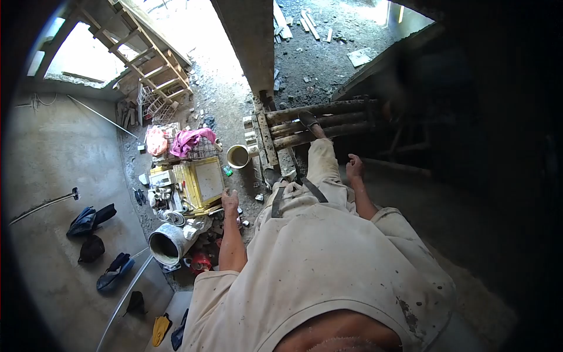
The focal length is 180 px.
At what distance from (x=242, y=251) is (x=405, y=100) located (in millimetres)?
1780

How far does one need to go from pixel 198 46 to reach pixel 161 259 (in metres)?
3.801

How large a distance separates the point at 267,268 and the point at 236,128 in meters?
2.737

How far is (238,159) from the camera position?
257.7 cm

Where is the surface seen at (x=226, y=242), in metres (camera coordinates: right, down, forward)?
(-0.149, 0.171, 0.456)

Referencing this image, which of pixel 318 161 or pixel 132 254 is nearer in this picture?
pixel 318 161

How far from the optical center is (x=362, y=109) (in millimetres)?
1307

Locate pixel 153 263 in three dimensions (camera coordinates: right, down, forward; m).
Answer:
(-2.501, 1.635, 2.570)

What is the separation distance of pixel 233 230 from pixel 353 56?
3.586m

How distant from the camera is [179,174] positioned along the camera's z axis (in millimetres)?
2135

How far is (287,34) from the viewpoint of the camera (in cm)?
253.8

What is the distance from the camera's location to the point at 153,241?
2.114 metres

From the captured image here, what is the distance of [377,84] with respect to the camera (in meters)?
1.315

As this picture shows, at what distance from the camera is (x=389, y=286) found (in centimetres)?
16.7

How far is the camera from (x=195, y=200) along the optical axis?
2246 millimetres

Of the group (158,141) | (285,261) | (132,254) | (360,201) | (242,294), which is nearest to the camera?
(242,294)

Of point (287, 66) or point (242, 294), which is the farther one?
point (287, 66)

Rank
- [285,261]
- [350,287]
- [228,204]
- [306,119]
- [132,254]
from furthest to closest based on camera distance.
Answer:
[132,254] > [306,119] > [228,204] > [285,261] > [350,287]

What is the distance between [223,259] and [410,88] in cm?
190.8

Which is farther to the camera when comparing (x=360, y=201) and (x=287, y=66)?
(x=287, y=66)

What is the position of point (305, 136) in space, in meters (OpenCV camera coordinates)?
(0.178, -0.323, 1.327)

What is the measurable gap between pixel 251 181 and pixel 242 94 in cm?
141.0

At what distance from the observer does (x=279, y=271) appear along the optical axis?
9.57 inches
